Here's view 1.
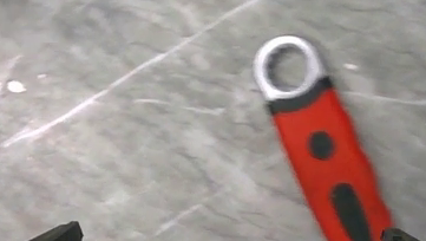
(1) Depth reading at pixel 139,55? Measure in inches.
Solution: 10.5 in.
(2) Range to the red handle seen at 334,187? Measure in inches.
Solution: 9.5 in.
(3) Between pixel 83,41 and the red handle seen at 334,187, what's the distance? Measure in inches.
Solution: 5.7 in.
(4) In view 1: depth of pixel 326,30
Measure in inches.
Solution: 9.9 in.
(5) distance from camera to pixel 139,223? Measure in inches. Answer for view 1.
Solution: 10.7 in.
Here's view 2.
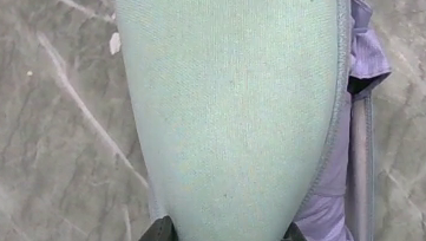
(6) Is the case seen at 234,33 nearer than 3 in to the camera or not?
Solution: No.
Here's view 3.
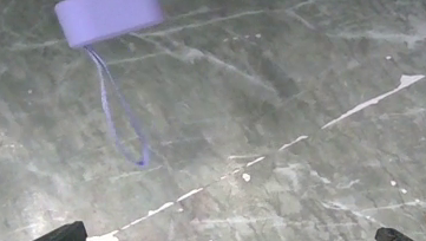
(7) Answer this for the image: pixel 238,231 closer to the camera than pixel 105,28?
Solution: No.
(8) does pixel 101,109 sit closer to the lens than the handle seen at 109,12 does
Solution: No.
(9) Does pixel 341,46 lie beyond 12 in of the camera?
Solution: Yes.
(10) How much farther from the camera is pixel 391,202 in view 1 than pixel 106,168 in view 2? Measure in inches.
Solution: 1.9 in.
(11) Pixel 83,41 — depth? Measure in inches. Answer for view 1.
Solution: 10.6 in.
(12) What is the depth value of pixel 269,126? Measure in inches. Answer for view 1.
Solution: 10.2 in.
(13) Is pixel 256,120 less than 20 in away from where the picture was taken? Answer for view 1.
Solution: Yes.
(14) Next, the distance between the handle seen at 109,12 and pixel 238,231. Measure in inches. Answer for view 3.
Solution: 8.6 in.
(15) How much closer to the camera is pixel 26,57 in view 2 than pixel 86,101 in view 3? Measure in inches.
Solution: 9.9 in.
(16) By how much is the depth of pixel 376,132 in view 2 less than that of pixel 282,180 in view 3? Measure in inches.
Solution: 9.5 in.
